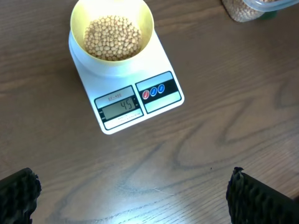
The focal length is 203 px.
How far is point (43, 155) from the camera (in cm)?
32.1
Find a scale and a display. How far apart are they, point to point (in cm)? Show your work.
Scale: pixel (128, 81), depth ≈ 33.5 cm
Display: pixel (118, 106), depth ≈ 32.9 cm
Offset across the image ≈ 4.5 cm
Depth offset = 33.5 - 32.9 = 0.6 cm
Total distance = √(offset across the image² + depth offset²) = √(4.5² + 0.6²) = 4.5 cm
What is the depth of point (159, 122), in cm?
35.2
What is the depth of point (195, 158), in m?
0.347
